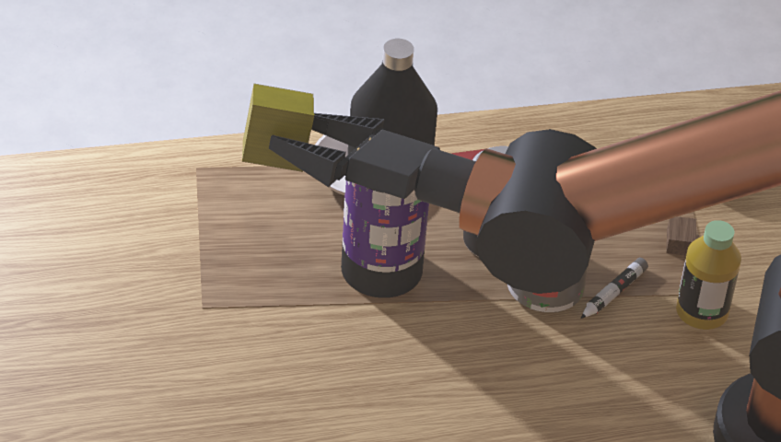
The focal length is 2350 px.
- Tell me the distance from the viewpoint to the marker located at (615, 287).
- About 2.50 metres
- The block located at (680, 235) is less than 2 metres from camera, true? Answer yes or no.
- No
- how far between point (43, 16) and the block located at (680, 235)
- About 1.65 metres
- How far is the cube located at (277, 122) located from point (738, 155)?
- About 0.44 metres
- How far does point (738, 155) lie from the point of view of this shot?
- About 2.07 metres
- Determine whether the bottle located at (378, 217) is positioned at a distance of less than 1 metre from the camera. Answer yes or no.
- No
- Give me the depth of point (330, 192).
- About 2.60 metres
